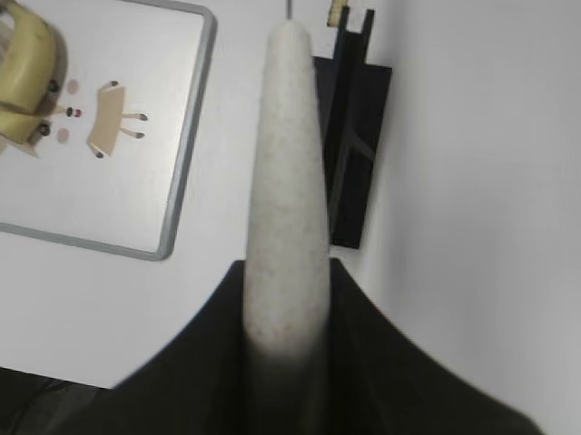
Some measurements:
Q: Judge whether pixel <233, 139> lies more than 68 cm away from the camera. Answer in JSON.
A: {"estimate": false}
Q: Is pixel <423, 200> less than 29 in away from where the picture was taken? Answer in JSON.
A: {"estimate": true}
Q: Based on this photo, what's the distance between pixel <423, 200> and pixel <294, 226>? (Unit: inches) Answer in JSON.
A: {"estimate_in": 12.2}
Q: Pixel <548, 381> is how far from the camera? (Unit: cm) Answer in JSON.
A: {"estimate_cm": 37.8}
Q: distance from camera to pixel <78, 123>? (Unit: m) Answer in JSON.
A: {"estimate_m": 0.389}
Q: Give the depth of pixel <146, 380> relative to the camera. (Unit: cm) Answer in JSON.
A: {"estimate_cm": 6.8}
